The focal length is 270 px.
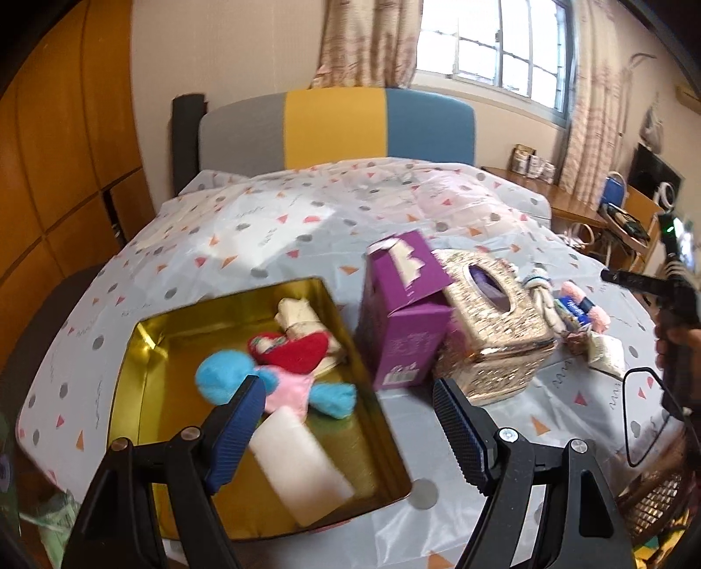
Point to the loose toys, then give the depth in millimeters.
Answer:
(578, 306), 361 millimeters

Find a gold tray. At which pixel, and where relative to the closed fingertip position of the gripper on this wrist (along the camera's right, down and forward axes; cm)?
[131,363], offset (-27.9, 3.8, 12.6)

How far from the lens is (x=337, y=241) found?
1.723ft

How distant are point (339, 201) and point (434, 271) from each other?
56.5cm

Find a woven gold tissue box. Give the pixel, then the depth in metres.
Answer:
(491, 324), 0.223 metres

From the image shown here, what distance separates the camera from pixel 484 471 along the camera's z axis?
0.060 m

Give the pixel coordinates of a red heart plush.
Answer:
(293,350)

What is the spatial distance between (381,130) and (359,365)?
93.7cm

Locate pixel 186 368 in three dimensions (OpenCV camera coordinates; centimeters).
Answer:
(-21.2, 8.1, 30.0)

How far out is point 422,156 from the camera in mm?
894

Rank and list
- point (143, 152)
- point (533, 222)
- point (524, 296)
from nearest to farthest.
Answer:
1. point (524, 296)
2. point (533, 222)
3. point (143, 152)

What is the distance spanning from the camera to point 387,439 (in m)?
0.201

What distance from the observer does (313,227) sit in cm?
56.9

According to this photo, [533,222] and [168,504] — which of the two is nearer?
[168,504]

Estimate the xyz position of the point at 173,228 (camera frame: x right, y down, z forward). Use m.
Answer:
(-0.513, -0.228, 0.642)

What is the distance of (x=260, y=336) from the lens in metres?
0.281

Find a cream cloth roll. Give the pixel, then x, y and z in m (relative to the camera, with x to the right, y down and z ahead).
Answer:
[297,317], at (-0.063, 0.015, 0.331)

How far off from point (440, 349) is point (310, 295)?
18.7cm

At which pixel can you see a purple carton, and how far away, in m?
[403,311], 0.210 m

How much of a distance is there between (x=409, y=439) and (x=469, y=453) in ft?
0.633

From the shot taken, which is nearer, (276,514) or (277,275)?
(276,514)

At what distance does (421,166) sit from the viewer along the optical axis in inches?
31.45

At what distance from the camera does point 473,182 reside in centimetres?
73.8
